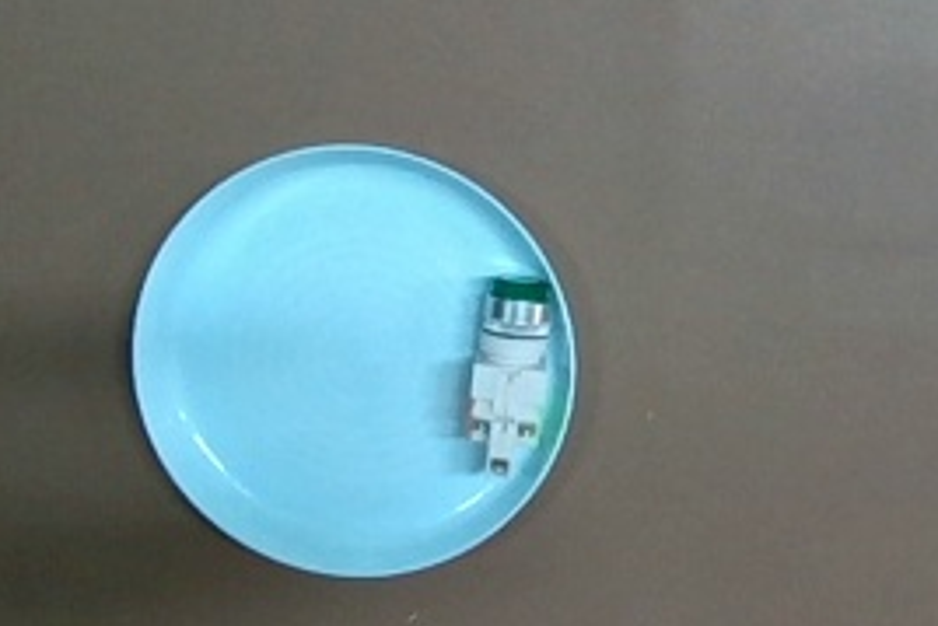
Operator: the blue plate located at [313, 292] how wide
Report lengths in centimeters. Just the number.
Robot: 18.6
